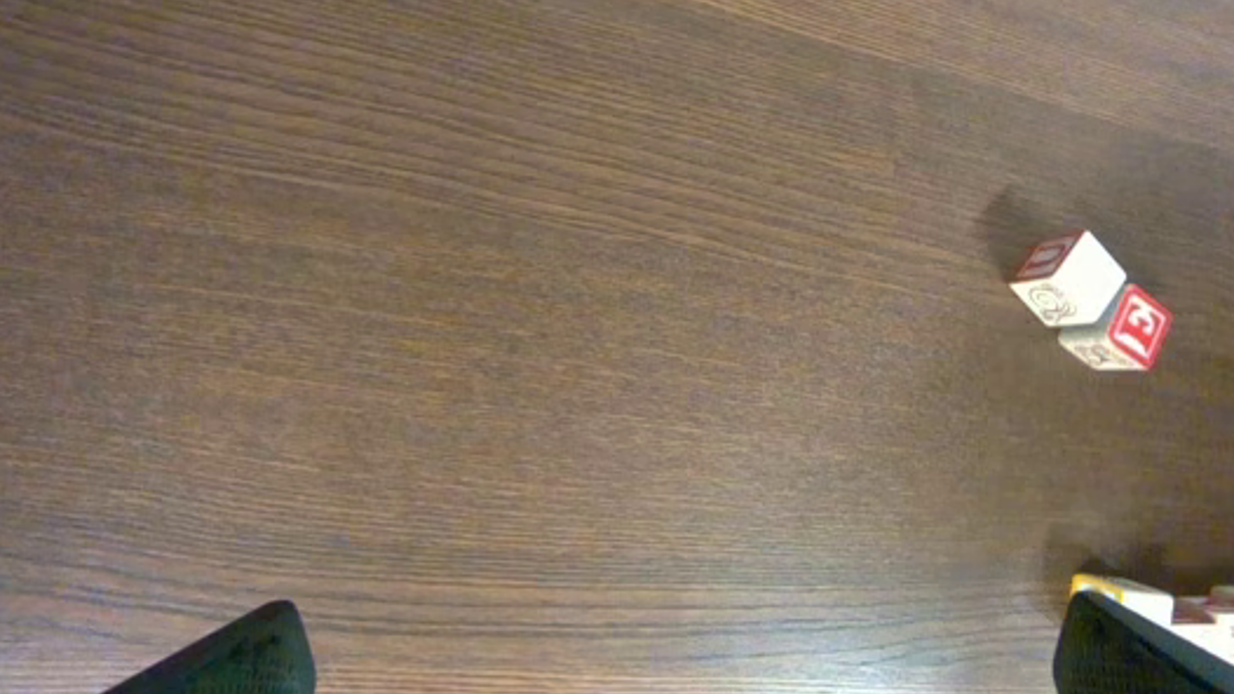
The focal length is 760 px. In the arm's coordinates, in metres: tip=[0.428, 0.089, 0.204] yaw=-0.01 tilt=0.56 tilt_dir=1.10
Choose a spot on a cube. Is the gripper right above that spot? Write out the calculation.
Cube: at (1070, 277)
Where the gripper would land: (540, 474)
Error right in the image ~ 0.228 m
Error up in the image ~ 0.086 m
Image right, in the arm's axes = (cos(yaw), sin(yaw)) = (cos(-0.01), sin(-0.01)) = (1.000, -0.010)
Image up, in the arm's axes = (-sin(yaw), cos(yaw)) = (0.010, 1.000)
Move = error right * image right + error up * image up = 0.228 * (1.000, -0.010) + 0.086 * (0.010, 1.000) = (0.229, 0.084) m
New position = tip + move = (0.428, 0.089) + (0.229, 0.084) = (0.657, 0.173) m
Distance to move = sqrt(0.229**2 + 0.084**2) = 0.244 m
Lined up (within 0.02 m)? 0.244 >= 0.02, so no
